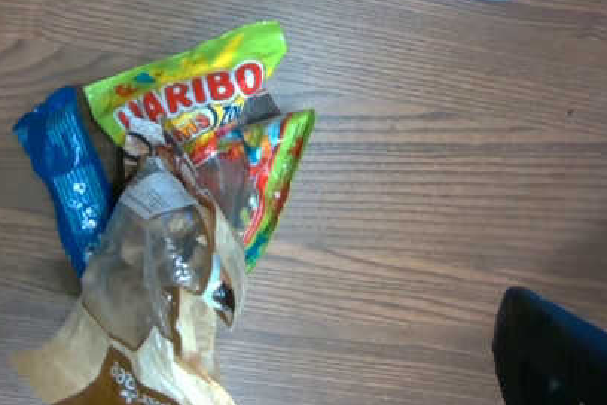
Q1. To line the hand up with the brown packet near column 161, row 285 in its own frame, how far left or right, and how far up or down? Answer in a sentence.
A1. The gripper should go 0.039 meters to the left and 0.110 meters down.

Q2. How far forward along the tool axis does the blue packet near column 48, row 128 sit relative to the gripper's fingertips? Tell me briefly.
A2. About 0.204 meters along the axis.

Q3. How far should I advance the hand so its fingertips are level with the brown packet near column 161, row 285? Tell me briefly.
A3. 0.128 meters along the approach axis.

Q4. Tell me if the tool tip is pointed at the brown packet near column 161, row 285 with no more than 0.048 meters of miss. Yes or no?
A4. No.

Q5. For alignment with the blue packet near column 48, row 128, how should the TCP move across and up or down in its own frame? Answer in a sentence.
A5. The gripper should go 0.116 meters to the left and 0.053 meters down.

